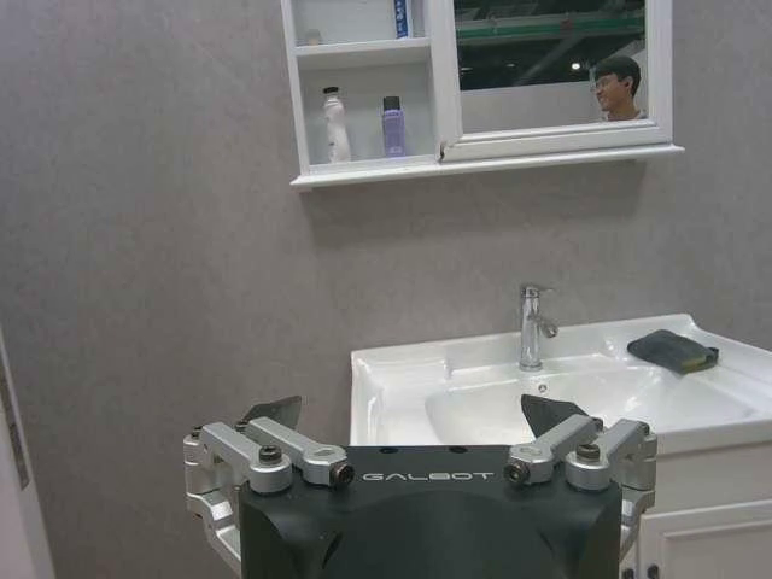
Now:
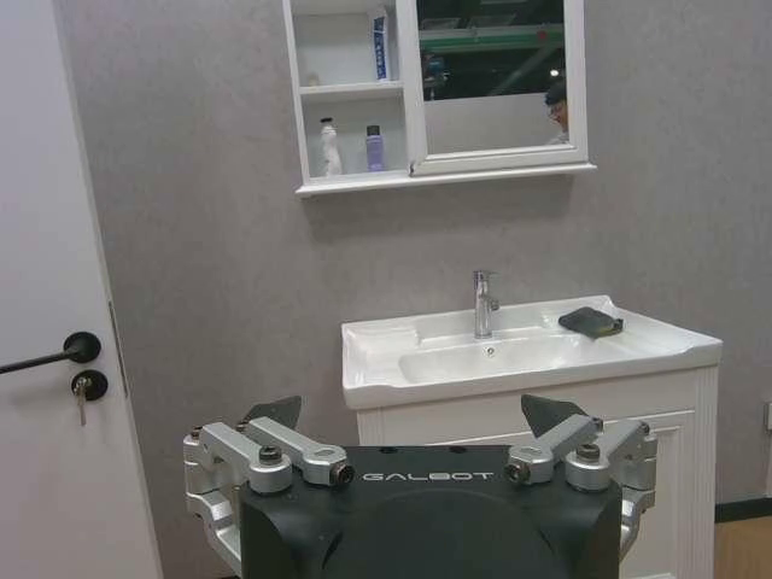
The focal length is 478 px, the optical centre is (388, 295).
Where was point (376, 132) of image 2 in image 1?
[396, 105]
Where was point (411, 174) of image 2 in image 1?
[441, 159]
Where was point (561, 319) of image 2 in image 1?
[631, 345]
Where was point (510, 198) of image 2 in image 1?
[565, 191]
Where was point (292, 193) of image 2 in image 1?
[288, 185]
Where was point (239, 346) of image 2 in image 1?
[223, 378]
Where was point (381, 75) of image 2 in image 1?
[402, 32]
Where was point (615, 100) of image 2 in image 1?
[702, 64]
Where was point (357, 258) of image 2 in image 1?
[371, 268]
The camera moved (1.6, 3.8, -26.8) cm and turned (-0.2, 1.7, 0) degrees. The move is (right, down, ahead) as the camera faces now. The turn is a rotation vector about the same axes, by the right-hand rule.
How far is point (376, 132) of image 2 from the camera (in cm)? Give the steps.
Match in image 1: (396, 105)
Lens distortion: small
Corrected for the turn = (396, 105) rotated by (0.2, -1.7, 0) degrees = (382, 103)
Shift in y = 103 − 132 = -29 px
Pixels from centre = 103 − 295 = -192 px
Depth = (focal length × move down − pixels from centre × move ahead) / shift = (478 × 3.8 − (-192) × (-26.8)) / (-29) = (1816.4 − 5145.6) / (-29) = -3329.2 / (-29) = 114.8 cm
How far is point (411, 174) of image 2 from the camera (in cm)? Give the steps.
Match in image 1: (441, 159)
Lens distortion: small
Corrected for the turn = (441, 159) rotated by (0.2, -1.7, 0) degrees = (427, 158)
Shift in x = 427 − 411 = 16 px
Pixels from centre = 427 − 388 = 39 px
Depth = (focal length × move right − pixels from centre × move ahead) / shift = (478 × 1.6 − 39 × (-26.8)) / 16 = (764.8 − (-1045.2)) / 16 = 1810 / 16 = 113.1 cm
